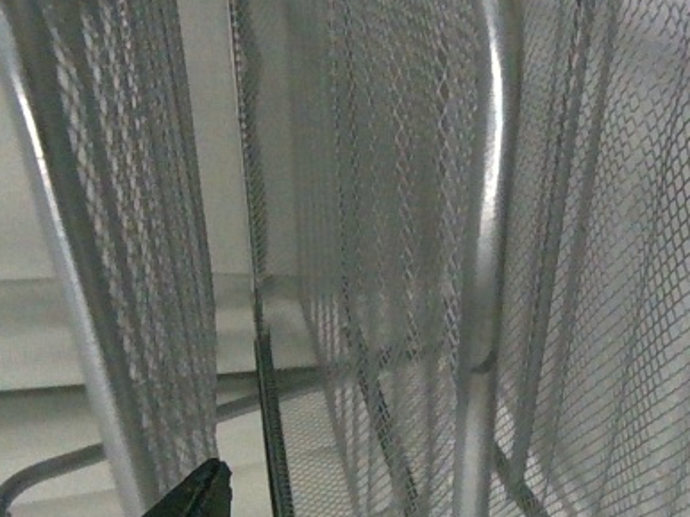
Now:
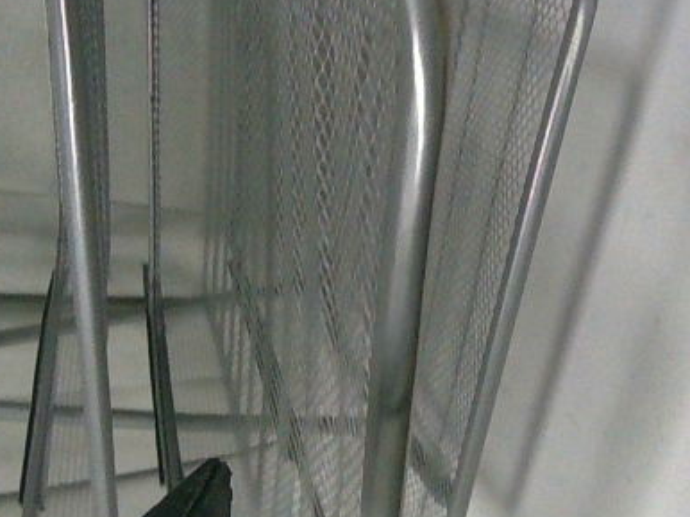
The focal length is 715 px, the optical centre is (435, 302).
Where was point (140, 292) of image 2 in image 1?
[251, 366]
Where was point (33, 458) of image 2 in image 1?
out of view
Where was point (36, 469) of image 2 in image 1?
out of view
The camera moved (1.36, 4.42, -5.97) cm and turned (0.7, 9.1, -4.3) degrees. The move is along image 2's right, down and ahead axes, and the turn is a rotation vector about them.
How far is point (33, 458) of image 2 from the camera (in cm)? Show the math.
Same point in image 1: out of view, so can't triangulate
Estimated depth ≈ 31.7 cm
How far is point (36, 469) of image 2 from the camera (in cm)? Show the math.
Same point in image 1: out of view, so can't triangulate
Estimated depth ≈ 31.2 cm
